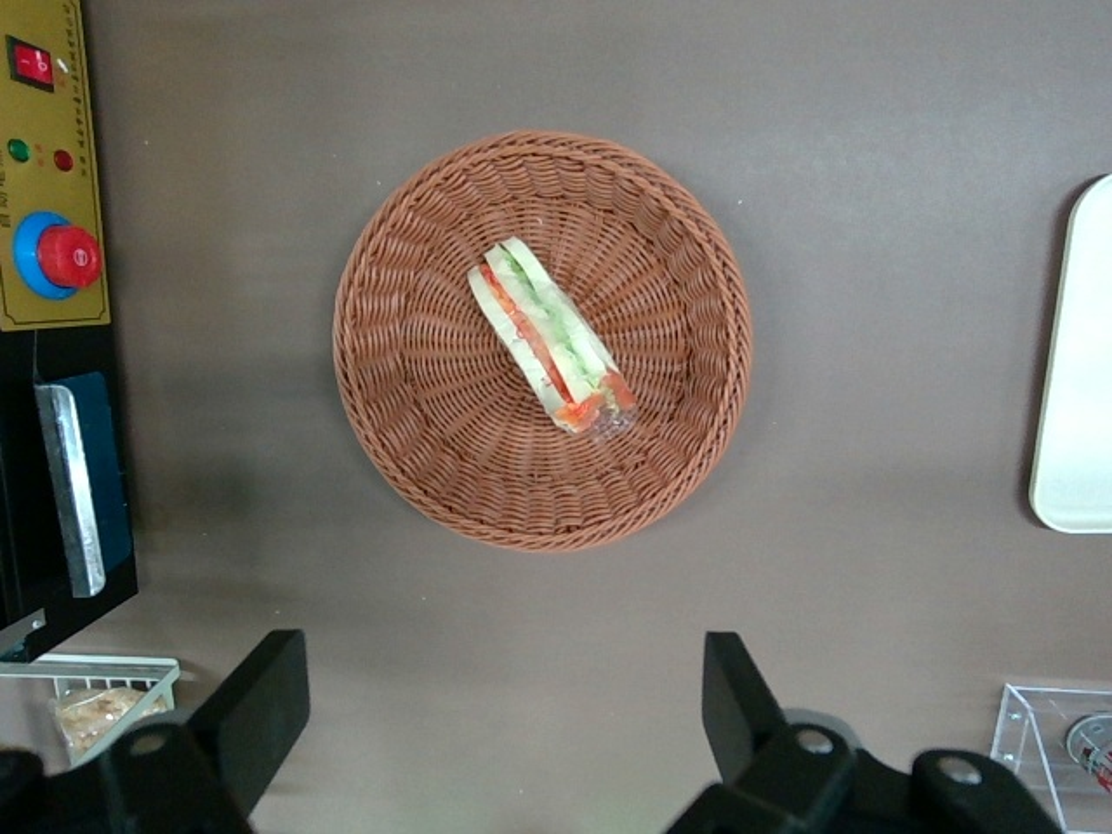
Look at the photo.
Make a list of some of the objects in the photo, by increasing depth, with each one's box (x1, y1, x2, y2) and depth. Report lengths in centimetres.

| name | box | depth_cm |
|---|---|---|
| plastic-wrapped bread | [467, 238, 636, 434] | 40.5 |
| black and yellow machine | [0, 0, 137, 660] | 46.8 |
| round brown wicker basket | [334, 132, 751, 551] | 52.7 |
| plastic-wrapped bread | [52, 688, 169, 754] | 59.5 |
| white plastic basket | [0, 653, 181, 766] | 60.4 |

